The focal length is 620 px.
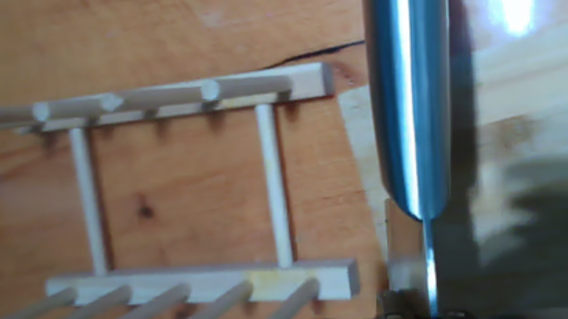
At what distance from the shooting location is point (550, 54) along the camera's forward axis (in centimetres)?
29.6

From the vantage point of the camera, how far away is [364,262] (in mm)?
357

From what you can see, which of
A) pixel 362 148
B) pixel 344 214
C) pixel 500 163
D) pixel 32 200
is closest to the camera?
pixel 500 163

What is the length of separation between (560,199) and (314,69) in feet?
0.463

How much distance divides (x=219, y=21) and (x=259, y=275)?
0.502 ft

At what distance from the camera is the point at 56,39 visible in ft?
1.354

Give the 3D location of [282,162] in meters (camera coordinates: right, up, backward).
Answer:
(-0.001, -0.002, -0.368)

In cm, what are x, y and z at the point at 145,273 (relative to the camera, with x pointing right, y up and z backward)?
(-8.8, -7.2, -39.5)

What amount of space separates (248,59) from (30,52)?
159 millimetres

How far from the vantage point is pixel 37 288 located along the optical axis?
449mm

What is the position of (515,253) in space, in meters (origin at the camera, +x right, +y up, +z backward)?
(0.117, -0.048, -0.312)

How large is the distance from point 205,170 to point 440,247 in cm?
15.1

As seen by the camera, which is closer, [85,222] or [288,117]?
[288,117]

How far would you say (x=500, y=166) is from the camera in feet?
1.014

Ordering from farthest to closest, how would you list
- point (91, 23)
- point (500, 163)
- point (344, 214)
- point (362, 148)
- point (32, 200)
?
point (32, 200), point (91, 23), point (344, 214), point (362, 148), point (500, 163)

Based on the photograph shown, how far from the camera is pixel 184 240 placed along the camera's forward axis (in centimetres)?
40.1

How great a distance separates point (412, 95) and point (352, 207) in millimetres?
196

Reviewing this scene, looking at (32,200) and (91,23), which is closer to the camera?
(91,23)

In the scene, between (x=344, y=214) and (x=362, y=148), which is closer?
(x=362, y=148)

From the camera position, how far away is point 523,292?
313 millimetres

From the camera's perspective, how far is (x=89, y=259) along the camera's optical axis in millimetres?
429

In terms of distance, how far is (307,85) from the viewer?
33.7 cm

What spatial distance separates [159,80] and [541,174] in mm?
230
